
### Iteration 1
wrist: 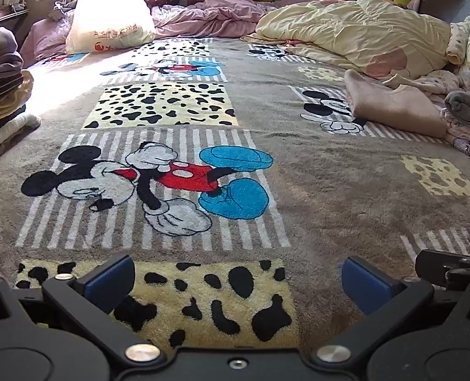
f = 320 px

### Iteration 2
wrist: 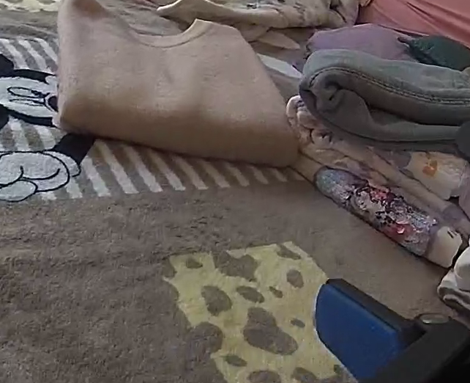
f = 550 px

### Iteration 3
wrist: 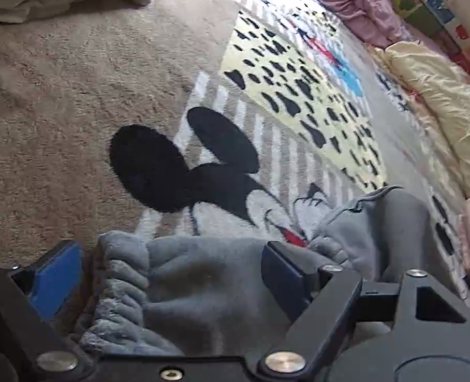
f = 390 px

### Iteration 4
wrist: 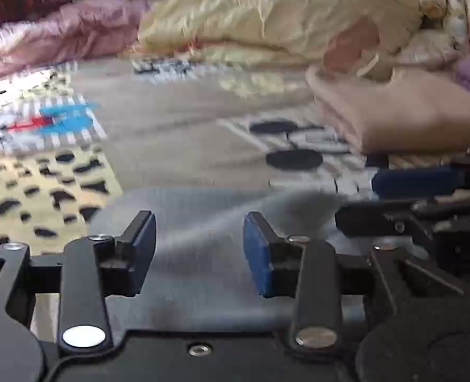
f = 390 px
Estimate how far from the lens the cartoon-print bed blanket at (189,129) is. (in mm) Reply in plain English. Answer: Relative to the camera, the cartoon-print bed blanket at (189,129) sits at a depth of 547 mm.
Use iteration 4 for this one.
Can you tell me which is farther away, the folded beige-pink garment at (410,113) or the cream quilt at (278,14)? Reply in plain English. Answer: Of the folded beige-pink garment at (410,113) and the cream quilt at (278,14), the one sitting further away is the cream quilt.
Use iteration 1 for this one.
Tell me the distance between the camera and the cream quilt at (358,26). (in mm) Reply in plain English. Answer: Looking through the camera, the cream quilt at (358,26) is about 1028 mm away.
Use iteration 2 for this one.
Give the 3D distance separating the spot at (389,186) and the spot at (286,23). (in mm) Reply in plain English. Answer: Between the spot at (389,186) and the spot at (286,23), the distance is 441 mm.
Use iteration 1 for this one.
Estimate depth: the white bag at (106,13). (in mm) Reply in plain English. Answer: The white bag at (106,13) lies at roughly 1118 mm from the camera.
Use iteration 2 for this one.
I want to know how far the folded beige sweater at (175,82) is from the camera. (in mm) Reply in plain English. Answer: From the lens, the folded beige sweater at (175,82) is about 550 mm away.
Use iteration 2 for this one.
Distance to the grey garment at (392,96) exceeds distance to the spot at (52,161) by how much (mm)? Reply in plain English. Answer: Along the optical axis, the grey garment at (392,96) is offset behind the spot at (52,161) by 72 mm.
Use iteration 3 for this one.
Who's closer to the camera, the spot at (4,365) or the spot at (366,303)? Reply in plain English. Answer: When the spot at (4,365) and the spot at (366,303) are compared by distance to the camera, the closer is the spot at (4,365).
